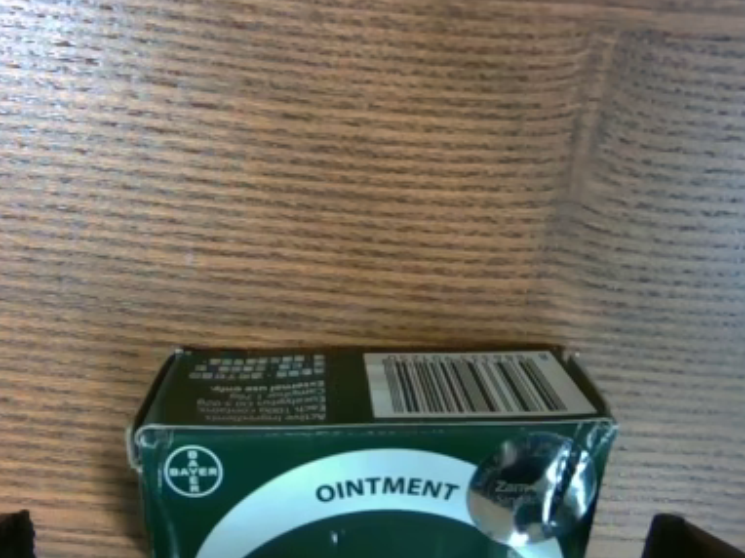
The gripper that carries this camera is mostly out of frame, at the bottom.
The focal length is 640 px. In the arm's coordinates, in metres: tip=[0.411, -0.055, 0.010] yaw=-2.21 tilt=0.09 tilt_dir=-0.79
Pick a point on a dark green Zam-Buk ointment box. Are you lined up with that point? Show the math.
Dark green Zam-Buk ointment box: at (371, 516)
Spot straight below the gripper: (337, 545)
Offset right in the image ≈ 0.004 m
Offset up in the image ≈ 0.010 m
Image right, in the arm's axes = (cos(yaw), sin(yaw)) = (cos(-2.21), sin(-2.21)) = (-0.597, -0.803)
Image up, in the arm's axes = (-sin(yaw), cos(yaw)) = (0.803, -0.597)
Move = offset right × image right + offset up × image up = 0.004 × (-0.597, -0.803) + 0.010 × (0.803, -0.597) = (0.006, -0.009) m
Target = tip + move = (0.411, -0.055) + (0.006, -0.009) = (0.417, -0.064) m
Distance to move = √(0.006² + (-0.009)²) = 0.011 m
Lined up (within 0.02 m)? 0.011 < 0.02, so yes
